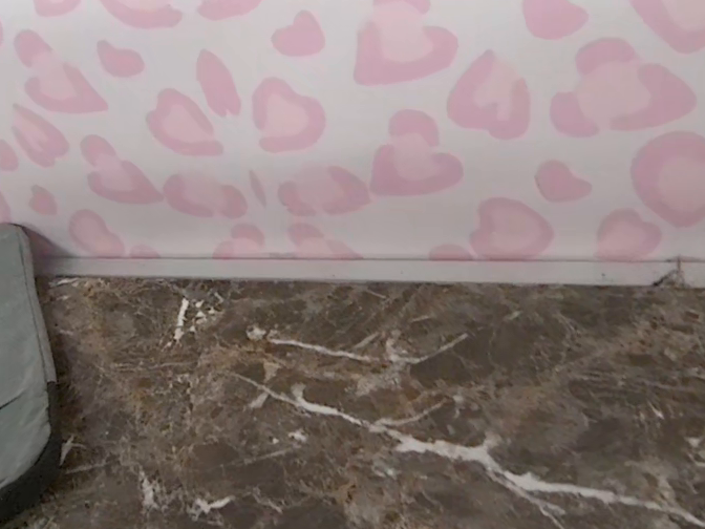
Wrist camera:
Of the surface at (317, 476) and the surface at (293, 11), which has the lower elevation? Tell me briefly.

It's the surface at (317, 476).

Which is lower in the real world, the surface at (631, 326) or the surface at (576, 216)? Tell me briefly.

The surface at (631, 326) is lower.

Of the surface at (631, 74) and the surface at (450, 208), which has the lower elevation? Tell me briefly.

It's the surface at (450, 208).

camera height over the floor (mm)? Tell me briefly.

It's 414mm up.

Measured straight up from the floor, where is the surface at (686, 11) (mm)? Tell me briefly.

Its height is 168mm.

